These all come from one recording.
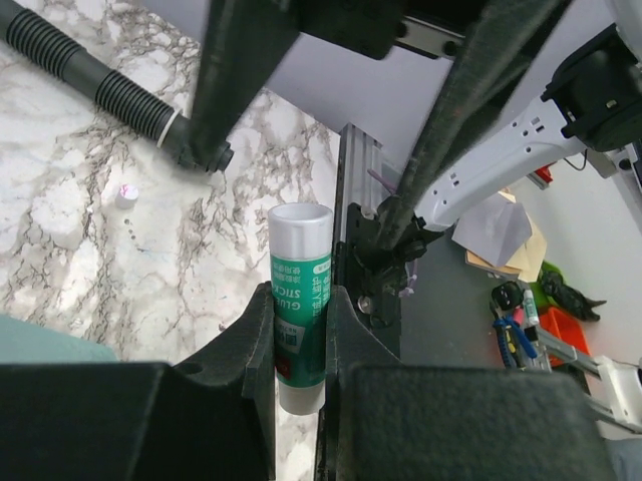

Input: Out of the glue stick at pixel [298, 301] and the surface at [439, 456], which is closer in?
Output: The surface at [439, 456] is closer to the camera.
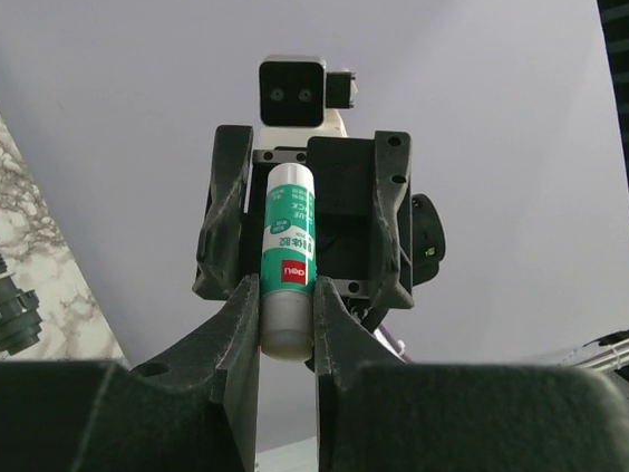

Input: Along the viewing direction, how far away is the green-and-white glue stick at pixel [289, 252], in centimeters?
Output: It's roughly 14.6 centimeters from the lens.
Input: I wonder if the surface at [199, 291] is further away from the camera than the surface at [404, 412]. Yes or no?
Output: yes
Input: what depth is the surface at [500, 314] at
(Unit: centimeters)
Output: It's roughly 83.6 centimeters from the lens.
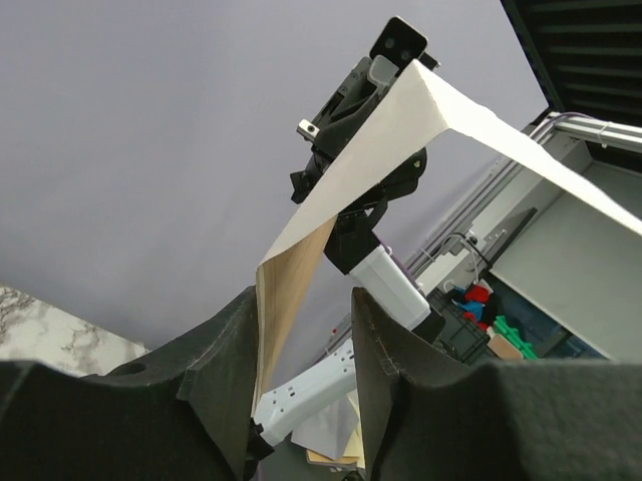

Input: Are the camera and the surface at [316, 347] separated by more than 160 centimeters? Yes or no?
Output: no
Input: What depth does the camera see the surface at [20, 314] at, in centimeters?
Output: 62.0 centimeters from the camera.
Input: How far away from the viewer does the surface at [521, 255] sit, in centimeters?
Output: Estimated at 299.0 centimeters.
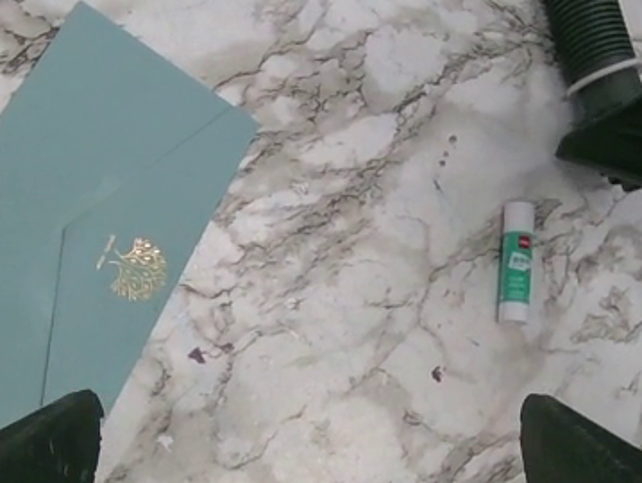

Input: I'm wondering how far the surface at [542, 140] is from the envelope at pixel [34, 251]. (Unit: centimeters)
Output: 35.5 centimeters
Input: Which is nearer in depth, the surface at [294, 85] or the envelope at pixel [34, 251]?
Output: It looks like the envelope at pixel [34, 251] is nearer.
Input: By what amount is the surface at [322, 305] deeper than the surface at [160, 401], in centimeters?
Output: Estimated 5.4 centimeters.
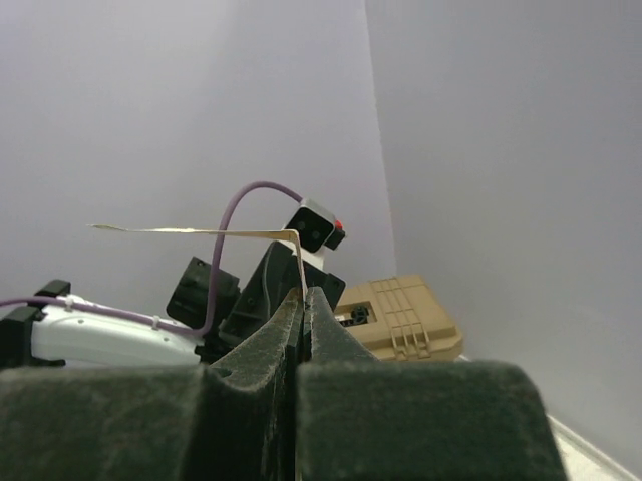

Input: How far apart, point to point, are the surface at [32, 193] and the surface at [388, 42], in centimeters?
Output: Estimated: 75.7 centimeters.
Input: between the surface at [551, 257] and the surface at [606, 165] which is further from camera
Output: My answer is the surface at [551, 257].
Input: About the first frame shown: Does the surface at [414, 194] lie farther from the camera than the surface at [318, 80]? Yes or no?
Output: no
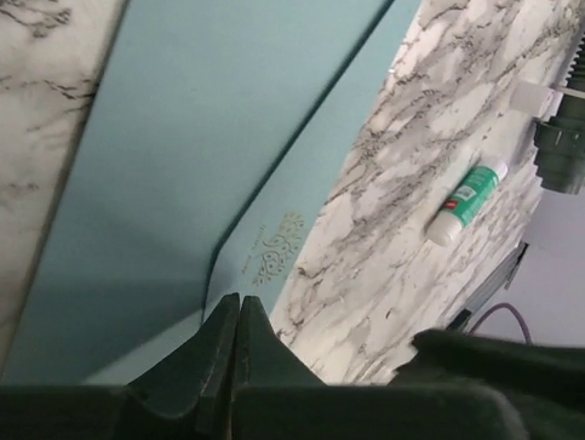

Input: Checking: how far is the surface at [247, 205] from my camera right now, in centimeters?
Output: It's 15.1 centimeters away.
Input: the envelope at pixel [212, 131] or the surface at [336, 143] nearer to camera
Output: That's the envelope at pixel [212, 131].
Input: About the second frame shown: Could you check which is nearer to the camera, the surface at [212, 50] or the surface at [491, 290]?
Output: I'd say the surface at [212, 50].
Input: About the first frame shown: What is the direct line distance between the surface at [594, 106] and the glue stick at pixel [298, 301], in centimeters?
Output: Just about 40.0 centimeters.
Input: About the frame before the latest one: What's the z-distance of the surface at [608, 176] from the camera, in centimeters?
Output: Somewhere near 51.9 centimeters.
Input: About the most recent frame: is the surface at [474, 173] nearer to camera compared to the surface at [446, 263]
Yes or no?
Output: yes
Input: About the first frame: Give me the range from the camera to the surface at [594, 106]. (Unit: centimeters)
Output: Around 37.6 centimeters.
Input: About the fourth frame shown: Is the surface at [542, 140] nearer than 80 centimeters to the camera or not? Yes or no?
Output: yes
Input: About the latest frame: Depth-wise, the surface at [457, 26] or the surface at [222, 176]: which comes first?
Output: That's the surface at [222, 176].
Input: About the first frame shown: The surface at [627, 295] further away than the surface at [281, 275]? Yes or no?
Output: yes
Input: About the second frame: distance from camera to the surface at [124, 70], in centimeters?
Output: That's 68.0 centimeters.
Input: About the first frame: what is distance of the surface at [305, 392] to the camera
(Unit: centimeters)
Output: Around 13.6 centimeters.
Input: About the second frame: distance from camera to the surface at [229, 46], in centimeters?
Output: Somewhere near 68.3 centimeters.
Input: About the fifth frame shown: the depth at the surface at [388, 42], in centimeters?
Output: That's 84.1 centimeters.
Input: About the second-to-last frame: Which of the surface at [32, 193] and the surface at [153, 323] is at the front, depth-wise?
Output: That's the surface at [153, 323].
